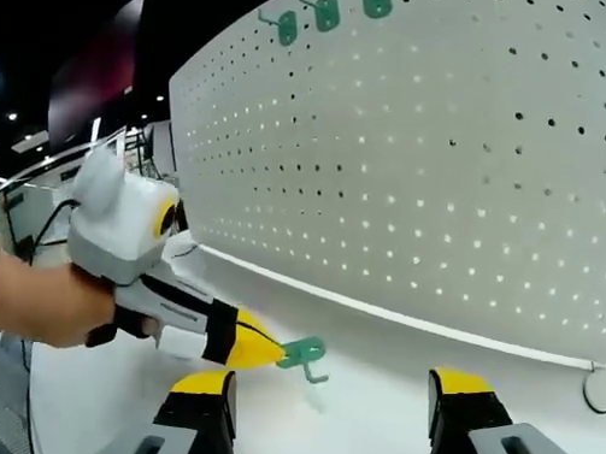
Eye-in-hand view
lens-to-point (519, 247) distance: 14.1 cm
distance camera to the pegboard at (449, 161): 16.4 cm
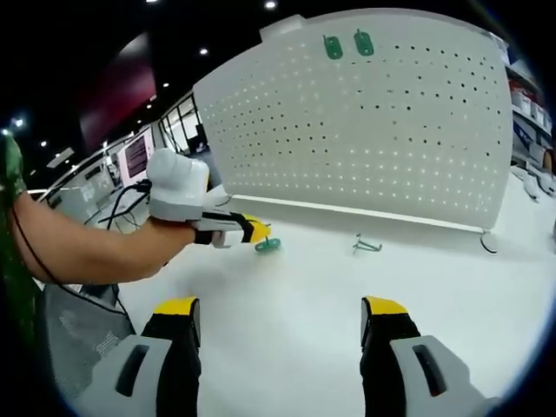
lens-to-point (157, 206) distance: 15.9 cm
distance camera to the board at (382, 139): 24.5 cm
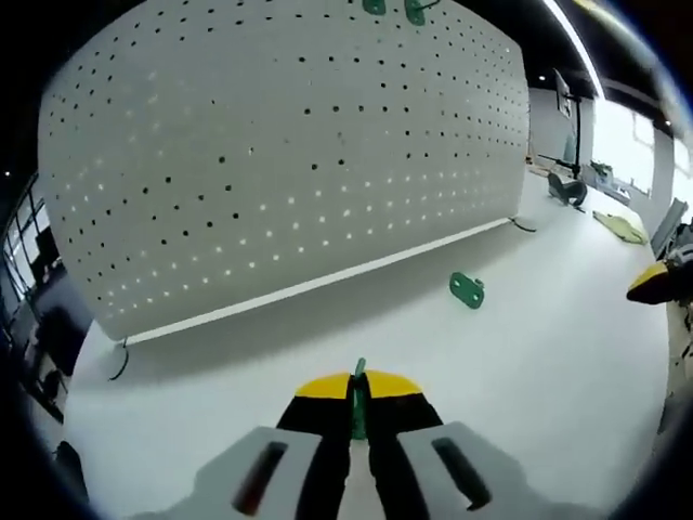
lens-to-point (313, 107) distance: 15.8 cm
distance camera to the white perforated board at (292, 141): 16.7 cm
